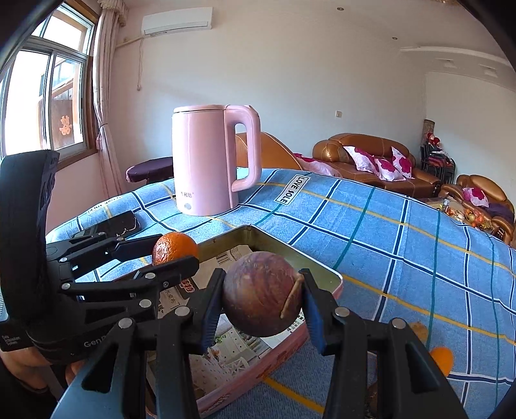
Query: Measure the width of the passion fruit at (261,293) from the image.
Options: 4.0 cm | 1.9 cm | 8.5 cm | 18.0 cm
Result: 4.0 cm
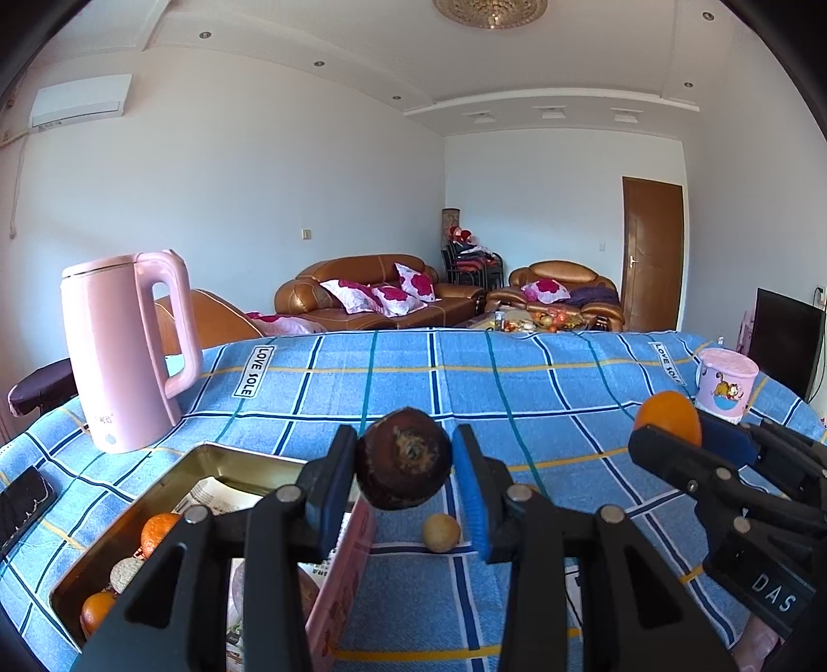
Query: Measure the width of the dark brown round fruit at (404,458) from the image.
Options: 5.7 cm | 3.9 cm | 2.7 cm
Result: 3.9 cm
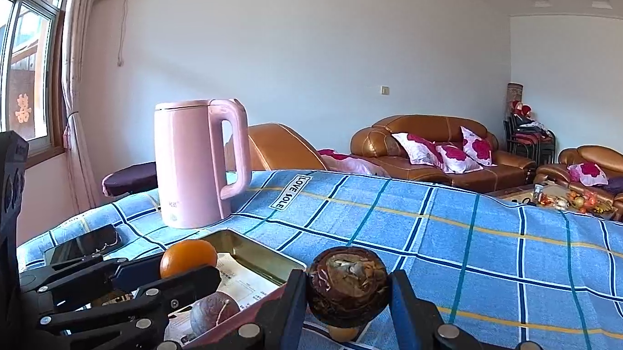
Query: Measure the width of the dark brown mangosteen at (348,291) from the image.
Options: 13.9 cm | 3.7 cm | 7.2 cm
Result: 3.7 cm
